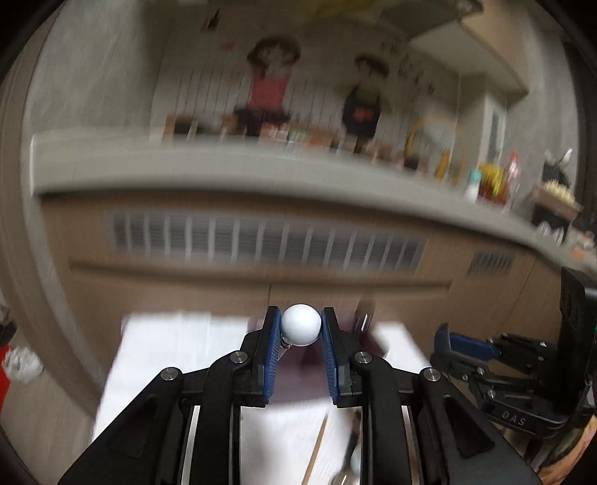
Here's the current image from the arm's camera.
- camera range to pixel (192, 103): 65.7 cm.
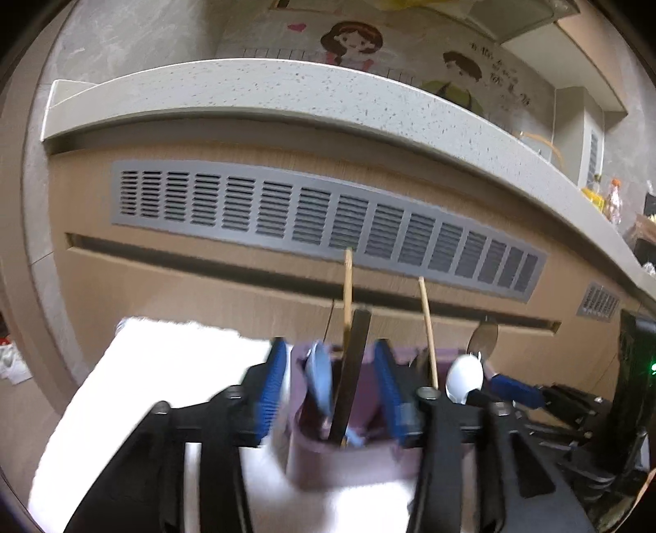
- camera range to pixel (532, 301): 29.2 cm.
